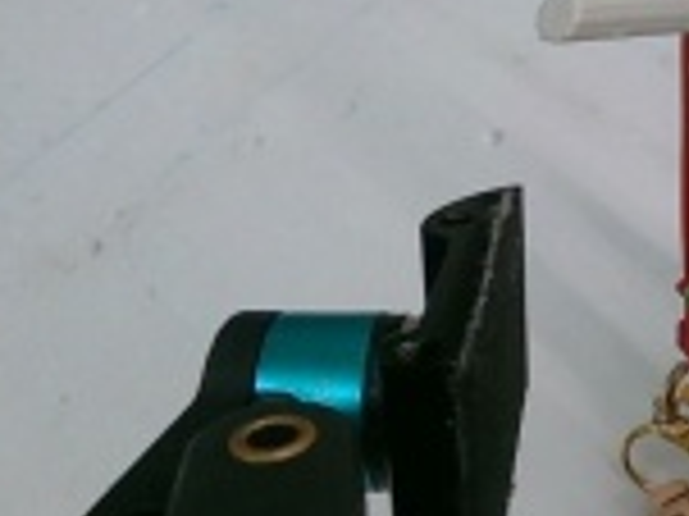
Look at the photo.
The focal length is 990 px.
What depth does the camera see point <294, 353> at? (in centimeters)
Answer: 8.6 centimeters.
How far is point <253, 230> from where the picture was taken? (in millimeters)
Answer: Roughly 345 millimeters from the viewpoint.
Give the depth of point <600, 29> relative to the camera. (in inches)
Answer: Around 4.9 inches.
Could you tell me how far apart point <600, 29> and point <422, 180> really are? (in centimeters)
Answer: My estimate is 20.5 centimeters.
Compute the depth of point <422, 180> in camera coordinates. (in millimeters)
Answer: 329 millimeters from the camera.
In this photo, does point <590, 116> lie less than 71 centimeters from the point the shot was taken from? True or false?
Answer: True
